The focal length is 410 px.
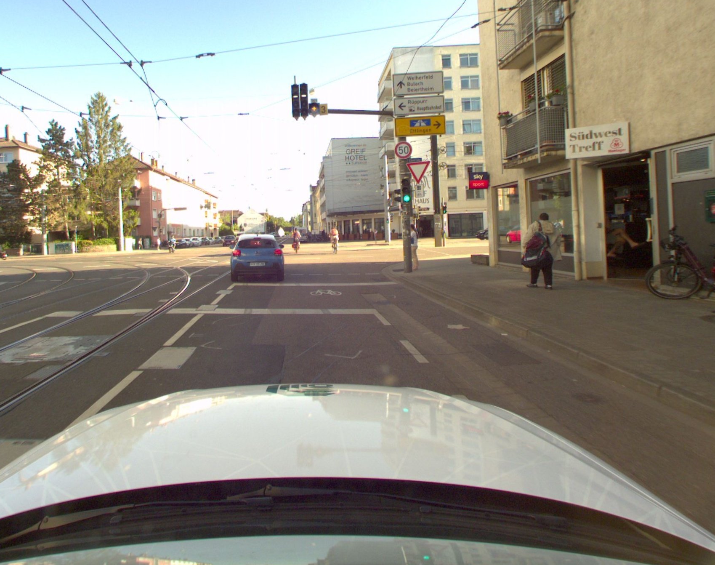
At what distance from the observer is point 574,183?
9.96 metres

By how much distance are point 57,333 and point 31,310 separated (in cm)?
319

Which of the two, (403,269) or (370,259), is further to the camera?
(370,259)

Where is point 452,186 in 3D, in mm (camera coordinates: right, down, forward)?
(11622, -12247, 53291)

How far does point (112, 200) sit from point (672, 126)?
179 ft

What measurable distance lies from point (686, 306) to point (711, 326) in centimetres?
142

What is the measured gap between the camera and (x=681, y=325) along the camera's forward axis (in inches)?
235

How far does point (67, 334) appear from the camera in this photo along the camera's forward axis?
601 centimetres

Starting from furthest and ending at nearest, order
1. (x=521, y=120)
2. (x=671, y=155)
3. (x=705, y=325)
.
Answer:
(x=521, y=120) → (x=671, y=155) → (x=705, y=325)

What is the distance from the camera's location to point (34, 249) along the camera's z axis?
49.7 metres

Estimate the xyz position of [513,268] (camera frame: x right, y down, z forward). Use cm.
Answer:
(455, -50, 1325)

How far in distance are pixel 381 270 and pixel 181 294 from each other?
26.5ft

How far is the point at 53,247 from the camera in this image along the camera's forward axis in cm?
4423

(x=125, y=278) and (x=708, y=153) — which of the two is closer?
(x=708, y=153)

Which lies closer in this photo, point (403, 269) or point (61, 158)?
point (403, 269)

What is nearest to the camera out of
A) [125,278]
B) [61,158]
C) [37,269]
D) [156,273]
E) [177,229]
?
[125,278]

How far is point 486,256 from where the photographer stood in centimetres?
1479

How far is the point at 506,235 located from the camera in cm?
1426

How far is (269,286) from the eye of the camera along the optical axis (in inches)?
458

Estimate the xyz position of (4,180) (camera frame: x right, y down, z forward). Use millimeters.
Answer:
(-44676, -12428, 44208)

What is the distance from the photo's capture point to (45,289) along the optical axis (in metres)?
11.7

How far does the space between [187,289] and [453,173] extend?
48299 mm

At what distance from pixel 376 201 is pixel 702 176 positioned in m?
58.5
